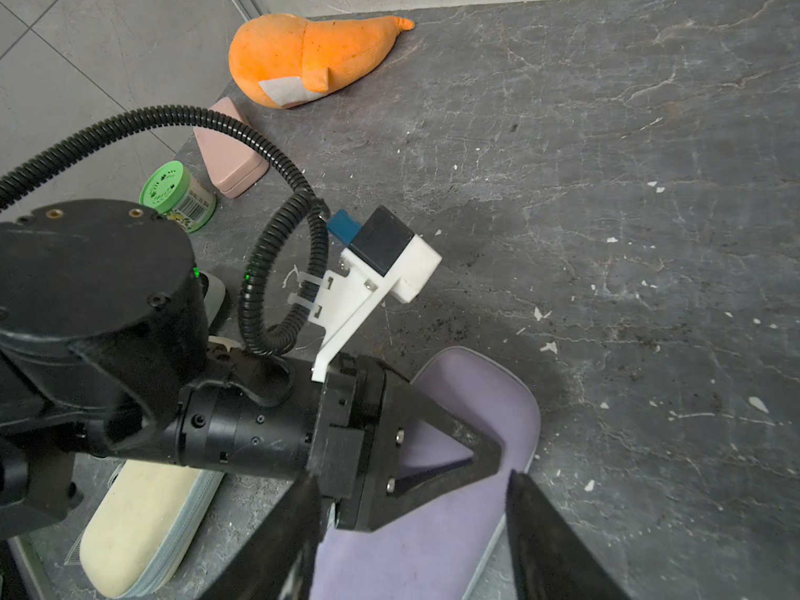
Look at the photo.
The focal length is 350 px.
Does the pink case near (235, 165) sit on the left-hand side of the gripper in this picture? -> yes
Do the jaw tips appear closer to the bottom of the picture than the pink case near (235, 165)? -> yes
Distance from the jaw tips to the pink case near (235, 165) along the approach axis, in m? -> 0.372 m
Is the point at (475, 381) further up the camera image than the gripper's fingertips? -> yes
